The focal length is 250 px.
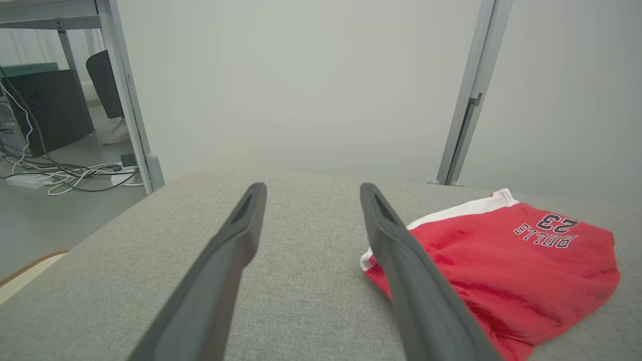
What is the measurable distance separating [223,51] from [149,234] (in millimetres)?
591

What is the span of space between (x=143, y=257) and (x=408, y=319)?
320mm

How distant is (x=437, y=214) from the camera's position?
31.4 centimetres

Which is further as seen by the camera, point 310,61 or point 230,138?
point 230,138

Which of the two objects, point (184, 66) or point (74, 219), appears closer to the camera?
point (184, 66)

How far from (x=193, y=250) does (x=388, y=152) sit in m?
0.607

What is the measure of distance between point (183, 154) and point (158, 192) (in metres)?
0.498

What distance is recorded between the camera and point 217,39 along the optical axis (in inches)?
27.65

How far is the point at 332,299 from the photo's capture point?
23.5 cm

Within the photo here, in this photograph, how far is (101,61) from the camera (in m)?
1.564

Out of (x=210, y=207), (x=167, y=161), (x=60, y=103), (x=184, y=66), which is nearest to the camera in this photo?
(x=210, y=207)

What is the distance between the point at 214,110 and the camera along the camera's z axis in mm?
799

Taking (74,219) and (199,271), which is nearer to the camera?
(199,271)

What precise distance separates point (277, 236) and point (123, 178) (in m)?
1.402

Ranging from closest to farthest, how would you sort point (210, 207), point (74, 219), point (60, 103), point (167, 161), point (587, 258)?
point (587, 258), point (210, 207), point (167, 161), point (74, 219), point (60, 103)

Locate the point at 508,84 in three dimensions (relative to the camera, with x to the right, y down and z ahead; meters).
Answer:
(0.490, -0.228, 0.627)

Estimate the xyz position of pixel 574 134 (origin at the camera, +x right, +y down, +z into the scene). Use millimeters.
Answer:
(694, -104, 646)

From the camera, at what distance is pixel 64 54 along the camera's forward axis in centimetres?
156.9

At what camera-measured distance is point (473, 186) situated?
76.2cm

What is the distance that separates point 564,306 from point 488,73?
0.618 metres

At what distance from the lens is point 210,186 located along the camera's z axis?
450 millimetres

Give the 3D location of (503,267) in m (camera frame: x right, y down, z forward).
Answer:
(0.156, 0.081, 0.204)

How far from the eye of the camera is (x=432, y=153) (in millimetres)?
733
